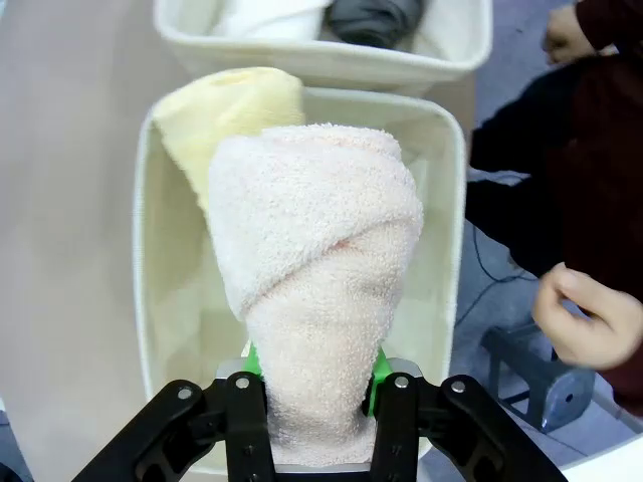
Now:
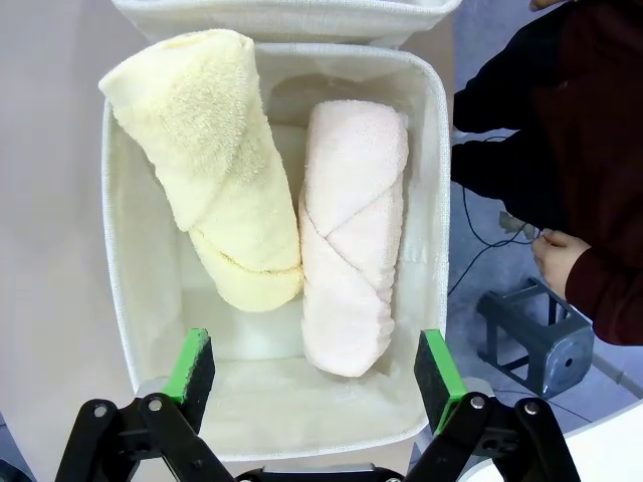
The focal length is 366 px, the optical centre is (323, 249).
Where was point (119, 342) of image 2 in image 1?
[134, 355]
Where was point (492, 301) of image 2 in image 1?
[497, 336]
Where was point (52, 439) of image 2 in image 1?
[56, 441]
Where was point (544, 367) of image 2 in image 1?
[544, 401]
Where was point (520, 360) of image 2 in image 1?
[521, 395]
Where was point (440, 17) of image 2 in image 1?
[466, 72]
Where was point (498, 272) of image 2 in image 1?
[504, 308]
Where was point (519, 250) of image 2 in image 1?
[526, 286]
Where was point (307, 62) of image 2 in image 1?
[338, 106]
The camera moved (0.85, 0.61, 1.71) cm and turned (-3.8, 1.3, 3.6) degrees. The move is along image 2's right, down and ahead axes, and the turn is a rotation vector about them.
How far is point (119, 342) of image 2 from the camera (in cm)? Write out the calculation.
Same point in image 1: (134, 355)
Lens distortion: too large to triangulate
Depth: about 33.6 cm
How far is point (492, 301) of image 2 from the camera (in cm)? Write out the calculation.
Same point in image 1: (497, 336)
Lens distortion: too large to triangulate
Depth: about 131.8 cm
